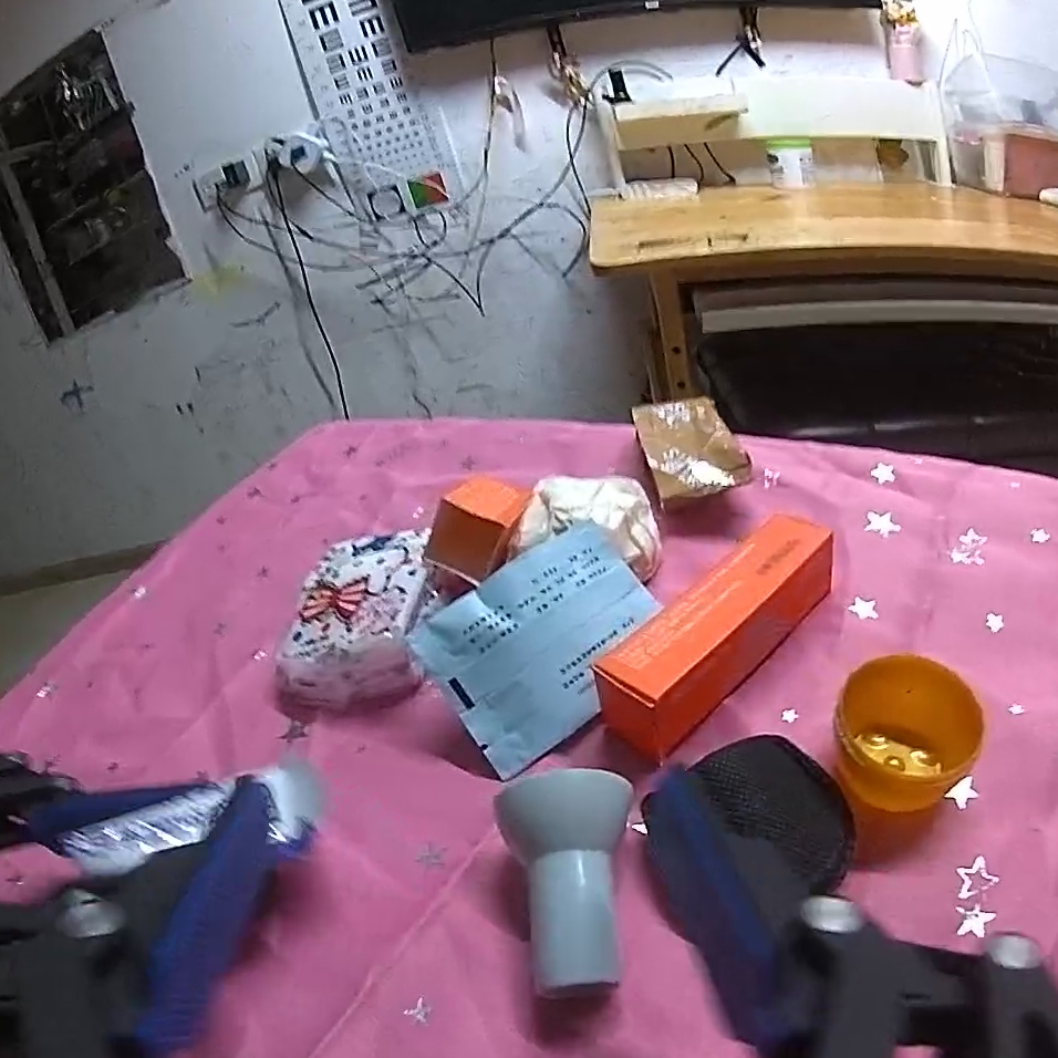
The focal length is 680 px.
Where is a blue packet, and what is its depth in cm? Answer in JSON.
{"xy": [526, 659], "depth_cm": 19.0}
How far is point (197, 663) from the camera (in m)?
0.273
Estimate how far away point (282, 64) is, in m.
1.068
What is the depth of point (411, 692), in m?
0.225
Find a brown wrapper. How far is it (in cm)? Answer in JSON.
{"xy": [688, 455], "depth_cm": 25.4}
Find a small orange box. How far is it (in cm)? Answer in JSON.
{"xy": [478, 527], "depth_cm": 22.1}
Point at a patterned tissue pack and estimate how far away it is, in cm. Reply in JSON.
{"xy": [350, 638], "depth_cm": 22.2}
